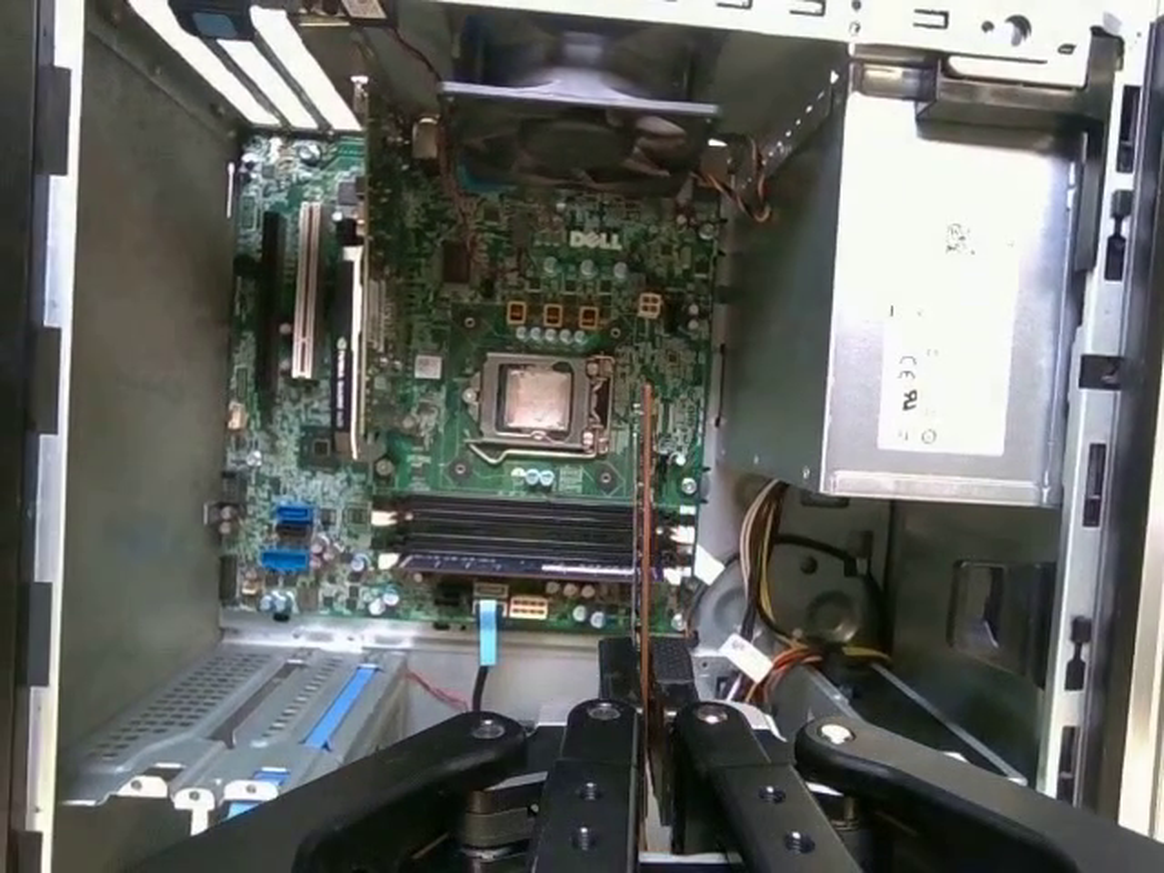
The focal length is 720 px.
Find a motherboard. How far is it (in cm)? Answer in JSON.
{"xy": [450, 341], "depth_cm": 36.8}
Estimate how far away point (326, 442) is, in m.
0.37
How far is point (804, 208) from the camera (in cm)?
26.5
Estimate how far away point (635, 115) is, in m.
0.23
